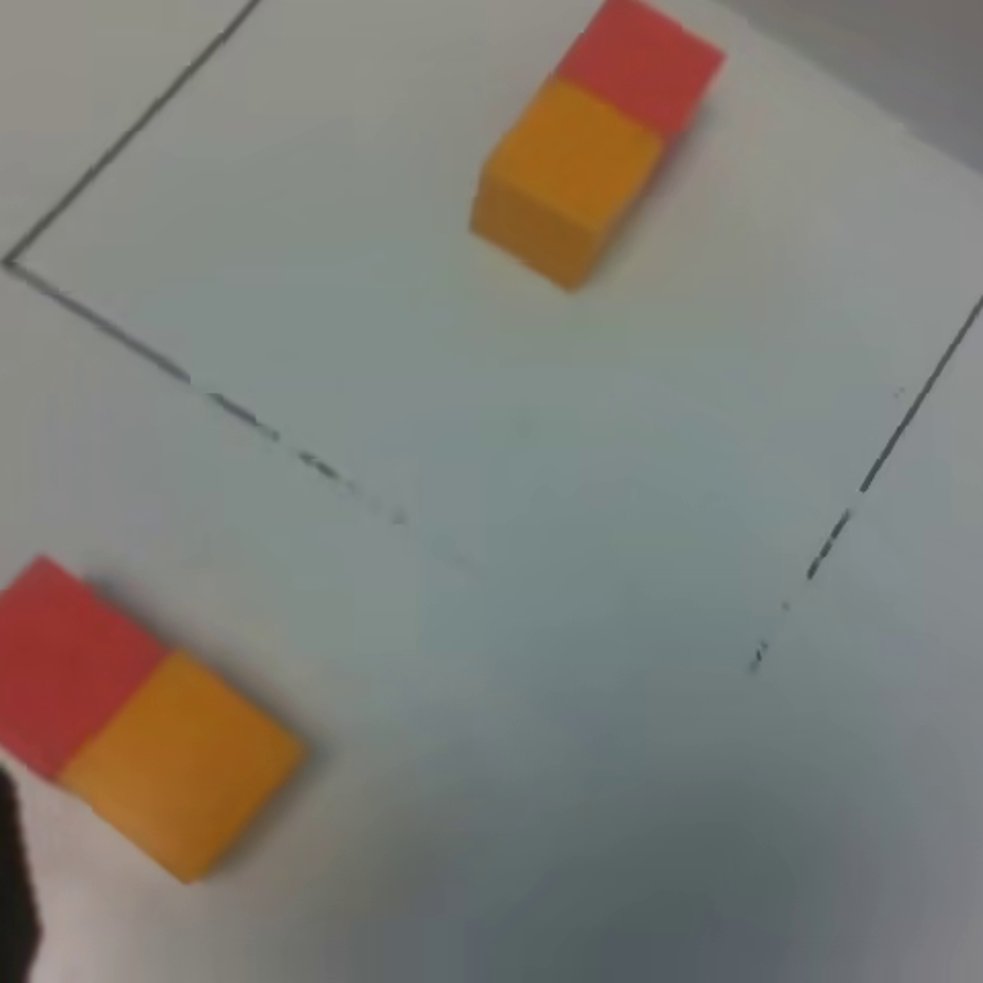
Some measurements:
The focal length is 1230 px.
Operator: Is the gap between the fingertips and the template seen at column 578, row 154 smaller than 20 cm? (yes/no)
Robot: No
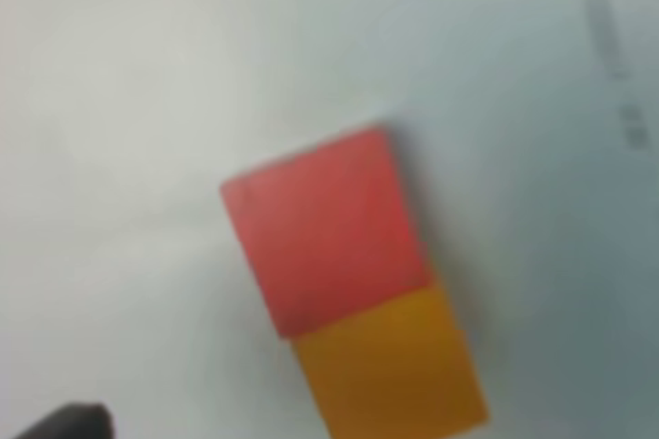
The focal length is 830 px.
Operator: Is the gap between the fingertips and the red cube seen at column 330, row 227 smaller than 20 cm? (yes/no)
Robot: Yes
